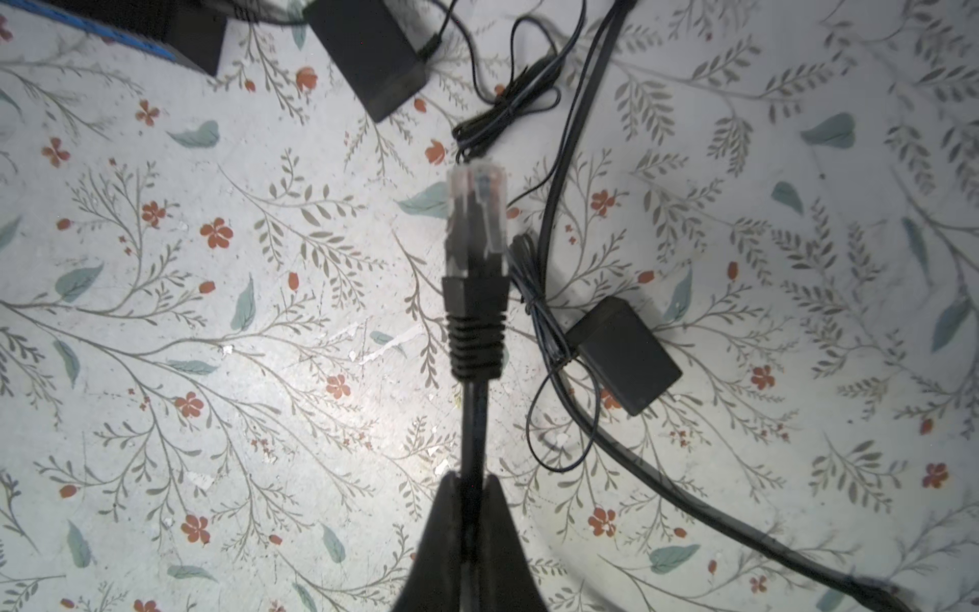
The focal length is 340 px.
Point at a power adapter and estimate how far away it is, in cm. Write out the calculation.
Pixel: (627, 358)
Edges: (596, 376), (650, 332)
Span in pixels = √((650 − 596)² + (376 − 332)²) = 70 px
Actual span ≈ 3.5 cm
Depth = focal length × actual span ÷ span in pixels = 340 × 3.5 ÷ 70 = 17.0 cm
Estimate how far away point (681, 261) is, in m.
0.198
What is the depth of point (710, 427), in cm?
20.8
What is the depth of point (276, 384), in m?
0.202
